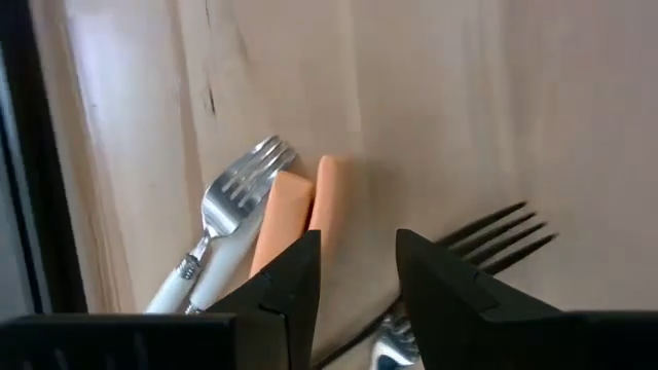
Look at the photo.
Query: If the aim is to nudge the dark fork at (494, 234) so it ends up nearer the white-handled fork at (224, 210), should the gripper contact the dark fork at (494, 234) on its left or right side from the camera's perspective?
Result: right
Query: Someone told to hand over the left one of the dark fork at (494, 234) and the white-handled fork at (224, 210), as seen in this photo, gives the dark fork at (494, 234). Was that wrong?
Result: yes
